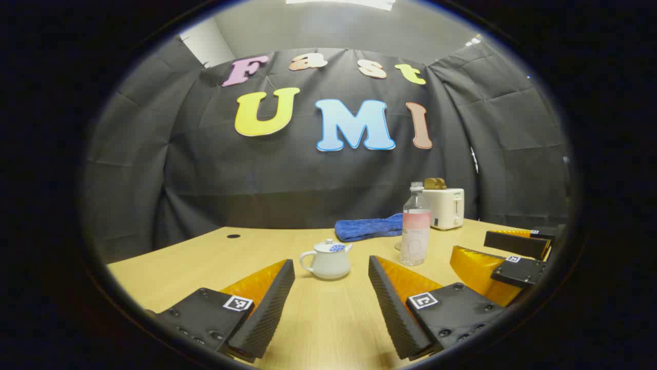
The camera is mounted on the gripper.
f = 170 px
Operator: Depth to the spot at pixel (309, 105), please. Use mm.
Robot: 726 mm or so.
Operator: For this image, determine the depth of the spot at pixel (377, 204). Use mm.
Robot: Its depth is about 721 mm.
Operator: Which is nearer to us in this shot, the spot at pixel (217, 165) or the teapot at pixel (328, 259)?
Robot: The teapot at pixel (328, 259), I think.
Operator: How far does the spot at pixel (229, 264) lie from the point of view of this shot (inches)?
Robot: 12.6 in from the camera.
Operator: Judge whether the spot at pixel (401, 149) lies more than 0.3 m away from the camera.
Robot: Yes
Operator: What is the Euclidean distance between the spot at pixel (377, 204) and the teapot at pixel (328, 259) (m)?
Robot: It comes to 0.509 m.
